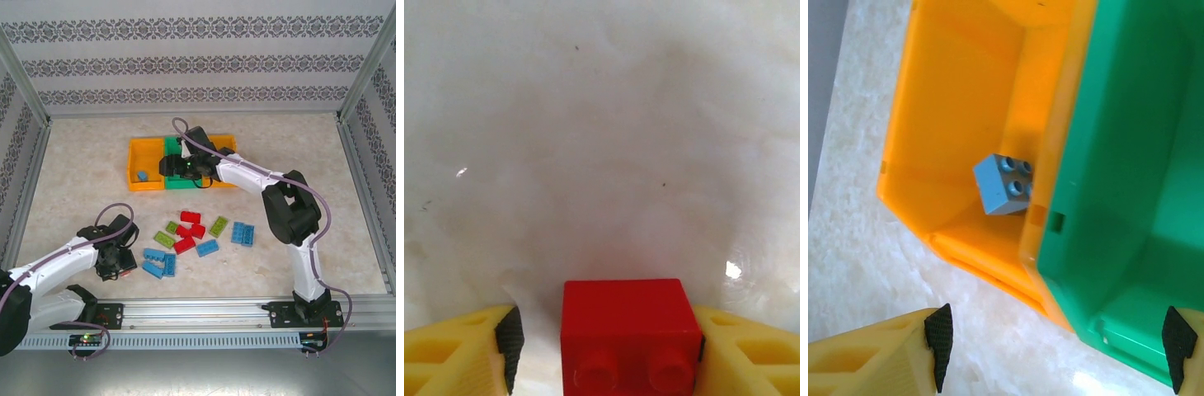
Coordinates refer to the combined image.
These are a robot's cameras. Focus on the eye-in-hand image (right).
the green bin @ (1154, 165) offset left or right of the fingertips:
right 4.6 cm
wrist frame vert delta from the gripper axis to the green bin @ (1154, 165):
up 2.2 cm
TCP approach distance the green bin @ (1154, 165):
7.5 cm
